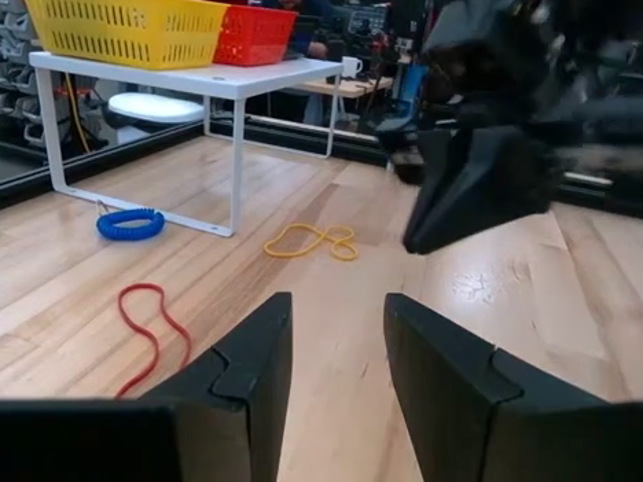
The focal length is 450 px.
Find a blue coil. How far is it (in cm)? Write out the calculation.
Pixel: (121, 234)
Endpoints: (98, 229), (164, 221)
Size in pixels = √((164 − 98)² + (229 − 221)²) = 66 px
True size ≈ 5.6 cm
Distance = focal length × true size ÷ size in pixels = 450 × 5.6 ÷ 66 = 38.2 cm
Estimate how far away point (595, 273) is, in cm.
42.0
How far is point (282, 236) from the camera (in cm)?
42.8
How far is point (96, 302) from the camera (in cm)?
30.7
